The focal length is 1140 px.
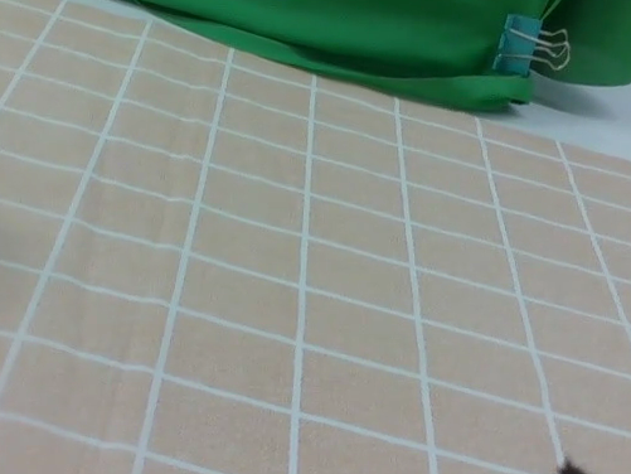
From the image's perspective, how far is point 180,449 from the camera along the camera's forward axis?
343mm

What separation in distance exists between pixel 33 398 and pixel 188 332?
6.8cm

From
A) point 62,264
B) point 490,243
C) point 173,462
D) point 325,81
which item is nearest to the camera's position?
point 173,462

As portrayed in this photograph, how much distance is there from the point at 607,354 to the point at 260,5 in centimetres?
28.9

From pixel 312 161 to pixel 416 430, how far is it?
0.596 feet

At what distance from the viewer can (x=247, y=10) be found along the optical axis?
63.6 centimetres

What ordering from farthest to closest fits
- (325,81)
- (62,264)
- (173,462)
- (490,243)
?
(325,81) → (490,243) → (62,264) → (173,462)

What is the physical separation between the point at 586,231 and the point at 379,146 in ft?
0.35

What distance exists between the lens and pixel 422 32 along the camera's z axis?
645 millimetres

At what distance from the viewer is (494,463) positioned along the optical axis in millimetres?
380

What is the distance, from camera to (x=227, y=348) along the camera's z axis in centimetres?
39.2

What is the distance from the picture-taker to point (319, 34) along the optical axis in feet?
2.10

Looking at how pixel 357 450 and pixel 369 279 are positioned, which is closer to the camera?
pixel 357 450

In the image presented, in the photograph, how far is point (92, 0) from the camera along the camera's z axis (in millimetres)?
626

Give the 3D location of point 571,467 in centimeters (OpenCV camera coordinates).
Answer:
(8.5, 7.7, 38.6)

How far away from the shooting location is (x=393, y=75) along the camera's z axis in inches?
25.54

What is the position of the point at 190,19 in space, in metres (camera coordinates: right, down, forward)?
(-0.070, -0.121, 0.636)

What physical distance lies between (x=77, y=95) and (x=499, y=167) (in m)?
0.21

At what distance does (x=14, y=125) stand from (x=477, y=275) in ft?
0.68

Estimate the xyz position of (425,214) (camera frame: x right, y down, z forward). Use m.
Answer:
(0.049, -0.010, 0.516)

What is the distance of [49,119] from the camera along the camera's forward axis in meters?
0.50

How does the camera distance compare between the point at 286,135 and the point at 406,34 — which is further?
the point at 406,34
